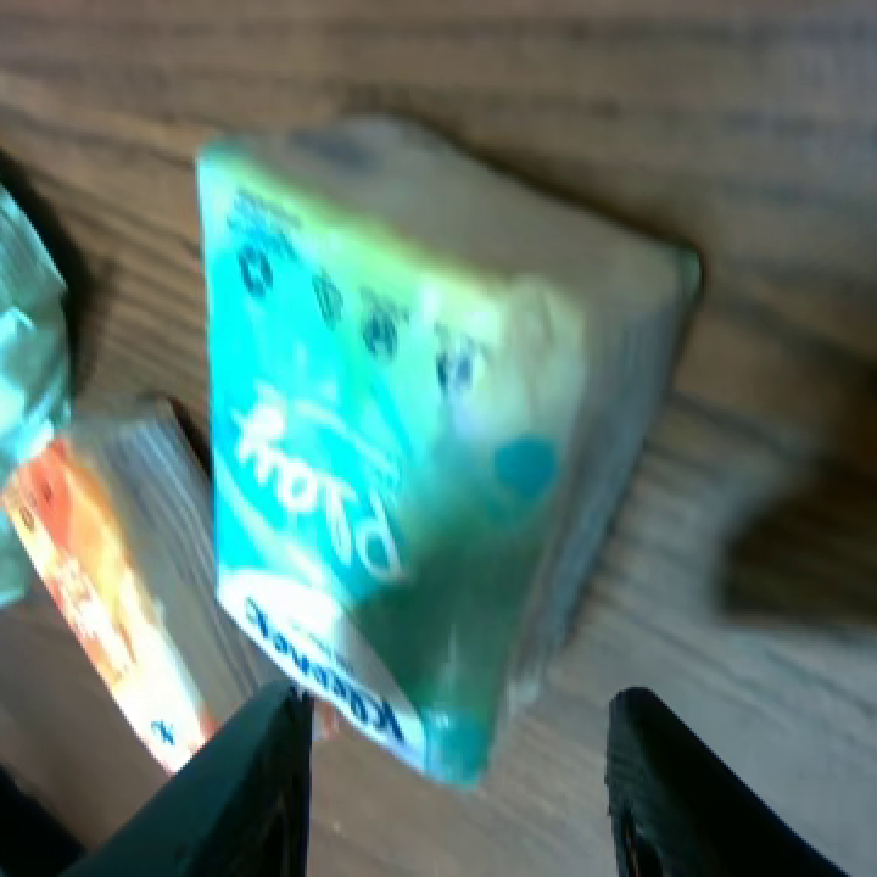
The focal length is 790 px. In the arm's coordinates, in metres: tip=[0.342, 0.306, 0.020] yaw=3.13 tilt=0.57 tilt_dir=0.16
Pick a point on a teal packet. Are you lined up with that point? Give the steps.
Teal packet: at (390, 417)
Where the gripper would land: (478, 725)
Error right in the image ≈ -0.007 m
Error up in the image ≈ 0.042 m
Image right, in the arm's axes = (cos(yaw), sin(yaw)) = (cos(3.13), sin(3.13)) = (-1.000, 0.012)
Image up, in the arm's axes = (-sin(yaw), cos(yaw)) = (-0.012, -1.000)
Move = error right × image right + error up × image up = -0.007 × (-1.000, 0.012) + 0.042 × (-0.012, -1.000) = (0.006, -0.042) m
New position = tip + move = (0.342, 0.306) + (0.006, -0.042) = (0.348, 0.264) m
Length of the move = √(0.006² + (-0.042)²) = 0.042 m
Lined up (within 0.02 m)? 0.042 ≥ 0.02, so no
